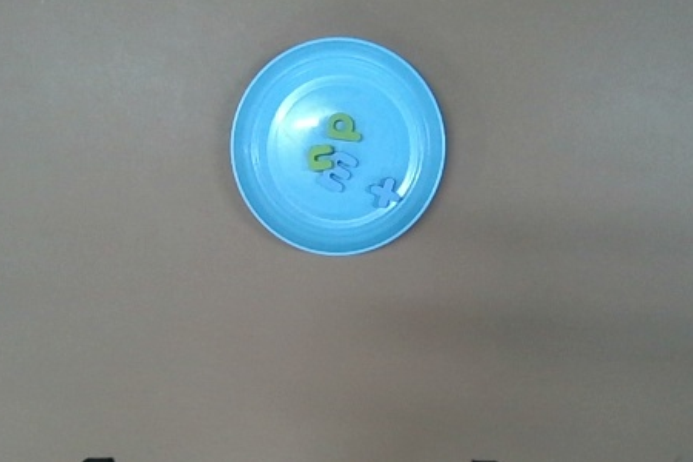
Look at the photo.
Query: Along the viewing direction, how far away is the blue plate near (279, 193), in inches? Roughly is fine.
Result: ~23 in
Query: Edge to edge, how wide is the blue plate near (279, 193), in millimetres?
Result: ~201 mm
